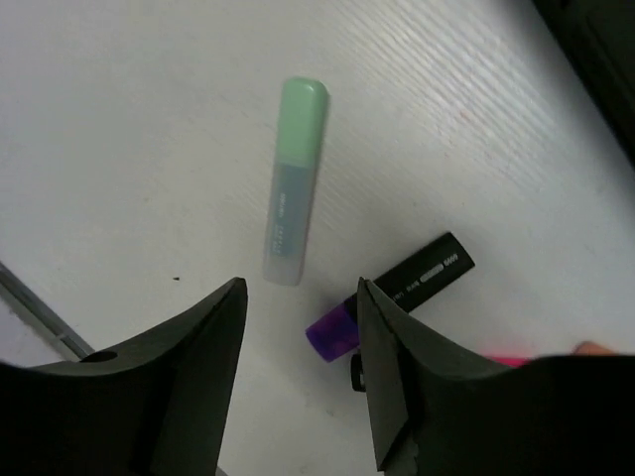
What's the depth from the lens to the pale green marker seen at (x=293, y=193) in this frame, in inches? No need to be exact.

9 inches

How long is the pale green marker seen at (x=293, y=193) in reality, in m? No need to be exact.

0.12 metres

